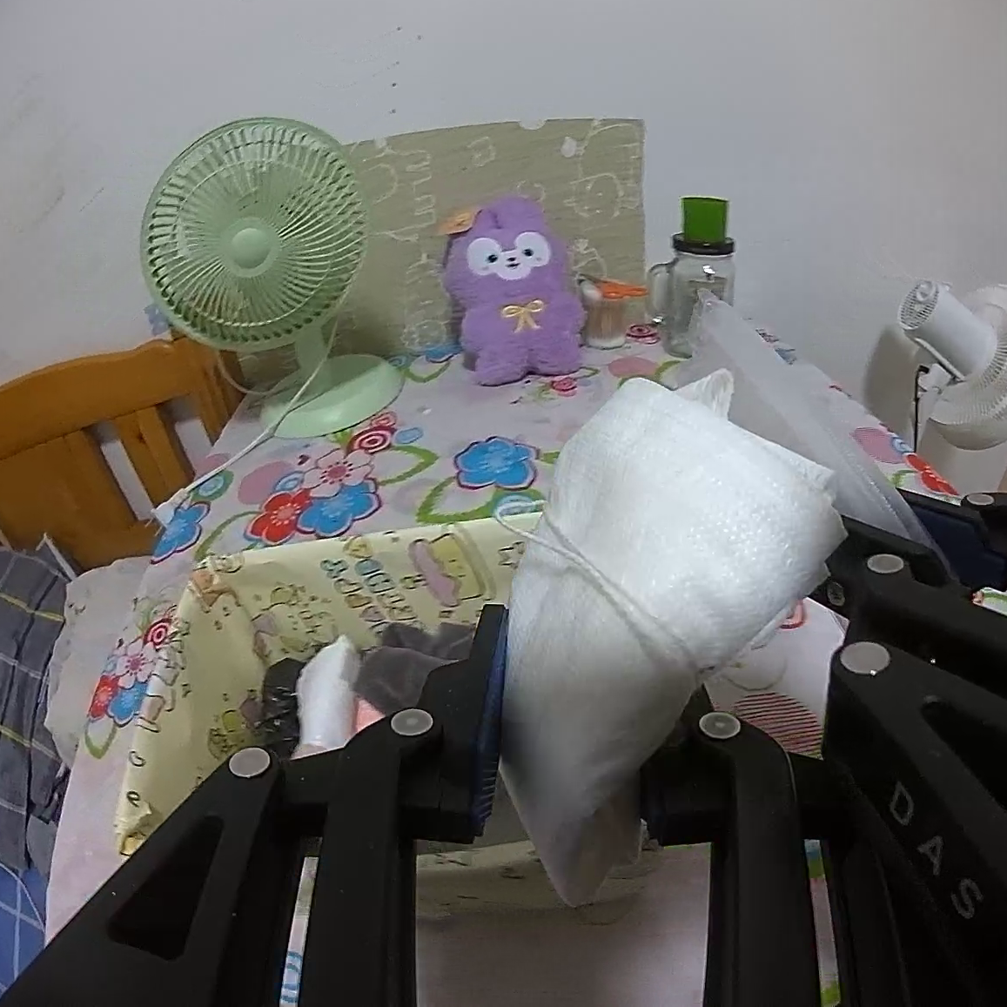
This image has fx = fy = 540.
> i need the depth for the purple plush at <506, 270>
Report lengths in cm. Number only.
54
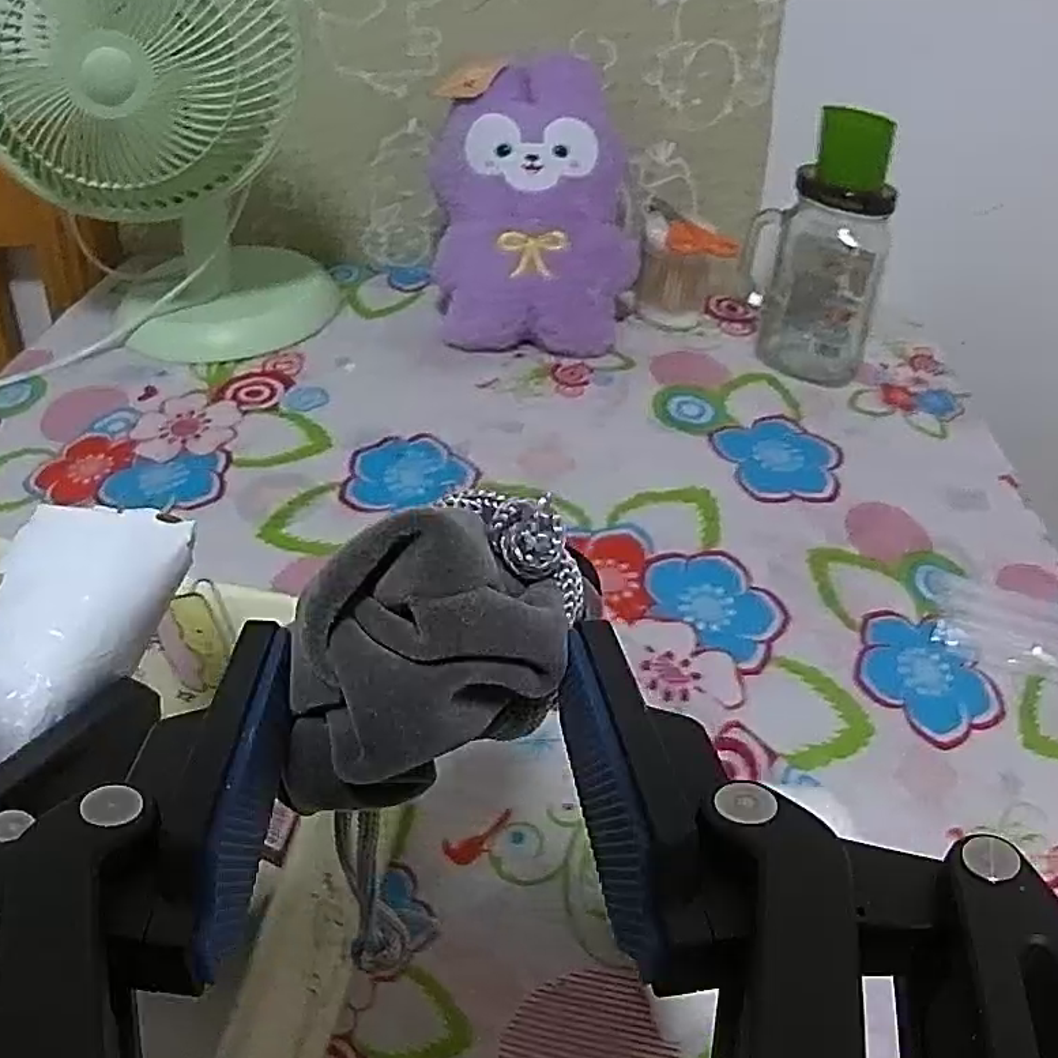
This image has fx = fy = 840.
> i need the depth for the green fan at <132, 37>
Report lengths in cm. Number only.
40
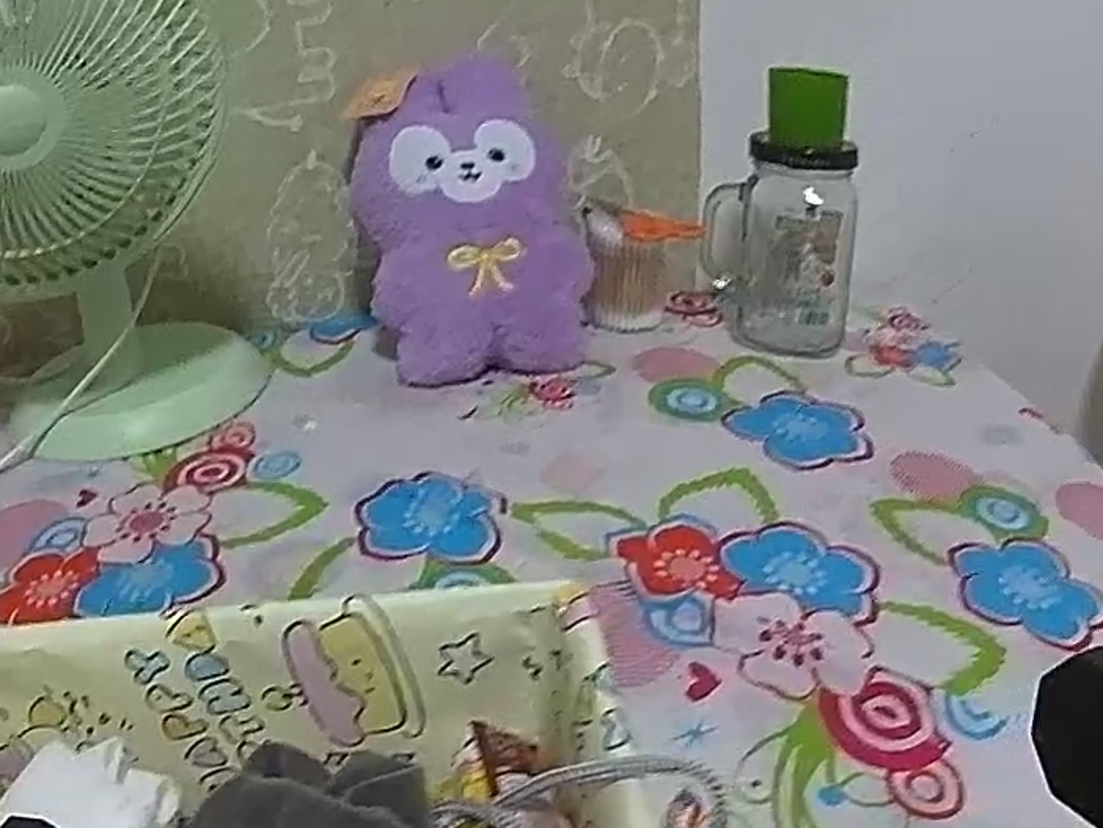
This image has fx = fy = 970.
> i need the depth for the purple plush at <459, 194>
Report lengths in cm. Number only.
56
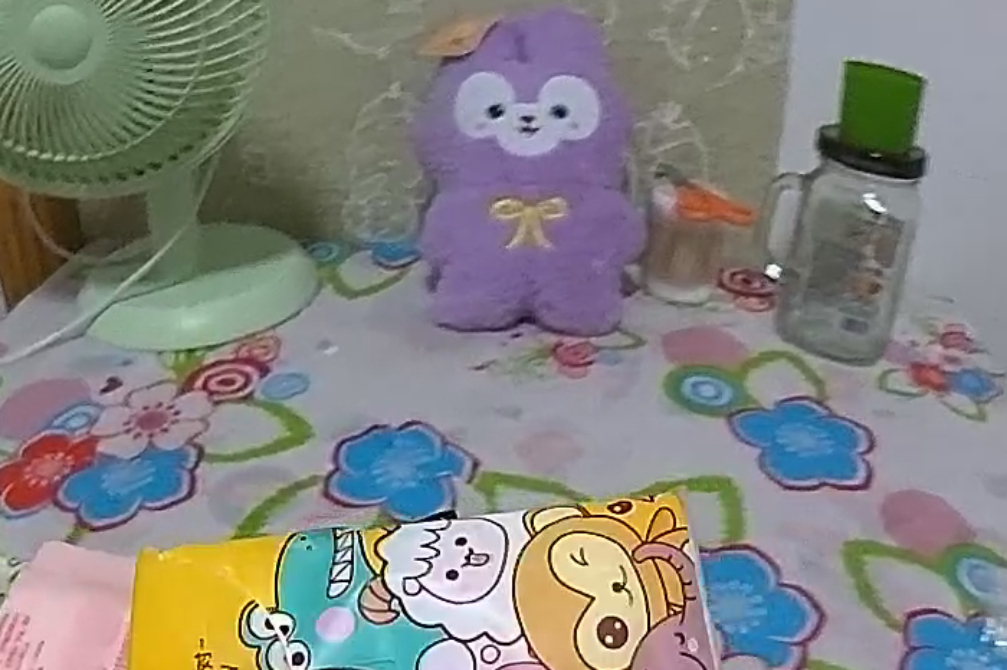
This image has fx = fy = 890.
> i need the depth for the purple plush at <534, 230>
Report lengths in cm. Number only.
51
